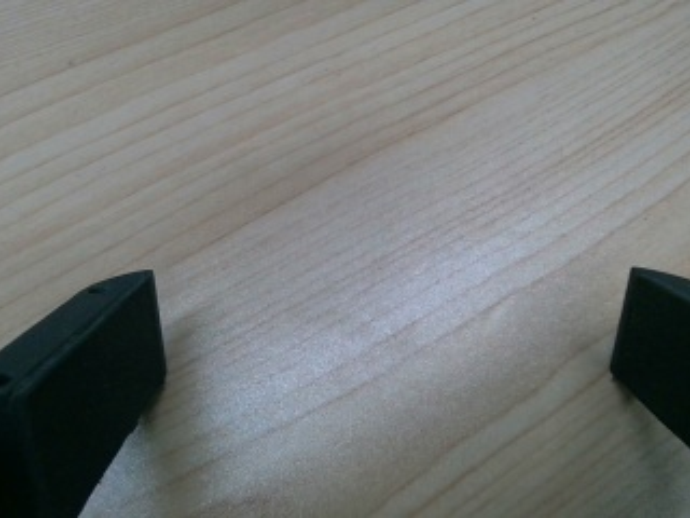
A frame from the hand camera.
The z-distance from the camera to the spot at pixel (477, 266) is 115 millimetres.
The spot at pixel (76, 359) lies at roughly 61 millimetres from the camera.
The straight-line distance between the spot at pixel (126, 126) and the spot at pixel (559, 311) is 125 millimetres.
